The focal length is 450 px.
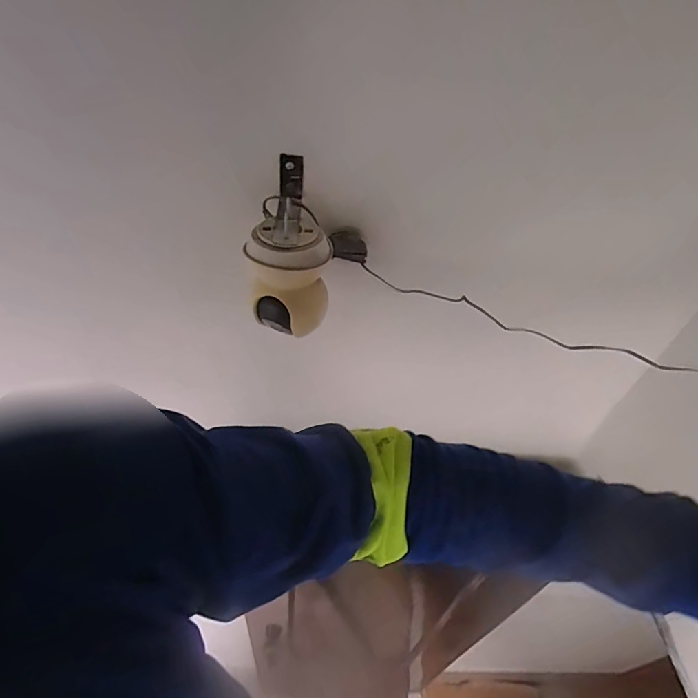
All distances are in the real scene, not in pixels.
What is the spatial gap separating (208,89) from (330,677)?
219.2 centimetres

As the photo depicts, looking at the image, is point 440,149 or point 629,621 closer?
point 440,149

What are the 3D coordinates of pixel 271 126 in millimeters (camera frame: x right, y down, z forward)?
(-65, -186, 378)

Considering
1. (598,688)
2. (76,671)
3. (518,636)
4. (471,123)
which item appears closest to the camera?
(76,671)

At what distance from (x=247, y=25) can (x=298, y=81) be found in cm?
11.7

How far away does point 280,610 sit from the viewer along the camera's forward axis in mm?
1515

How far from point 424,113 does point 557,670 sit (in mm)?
2618

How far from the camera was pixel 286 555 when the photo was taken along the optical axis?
10.27 inches

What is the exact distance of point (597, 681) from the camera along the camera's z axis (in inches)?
80.77

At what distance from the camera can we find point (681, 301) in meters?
0.569

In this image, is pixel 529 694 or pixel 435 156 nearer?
pixel 435 156

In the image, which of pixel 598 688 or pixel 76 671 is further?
pixel 598 688

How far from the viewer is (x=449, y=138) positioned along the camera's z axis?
1.687 ft

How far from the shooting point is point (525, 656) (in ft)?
7.315

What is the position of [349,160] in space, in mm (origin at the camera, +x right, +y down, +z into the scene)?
(0, -200, 477)

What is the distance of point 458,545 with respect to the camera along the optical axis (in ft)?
1.008

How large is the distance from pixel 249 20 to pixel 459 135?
35.5 cm

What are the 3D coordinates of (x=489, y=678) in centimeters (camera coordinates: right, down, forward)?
(70.4, 165.5, 226.8)

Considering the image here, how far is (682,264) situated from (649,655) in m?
2.256

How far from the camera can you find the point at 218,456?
0.250 m

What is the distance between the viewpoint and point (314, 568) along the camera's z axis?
11.16 inches

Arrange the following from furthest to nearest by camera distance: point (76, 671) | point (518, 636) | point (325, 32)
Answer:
point (518, 636)
point (325, 32)
point (76, 671)

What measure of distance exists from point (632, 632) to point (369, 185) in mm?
2482
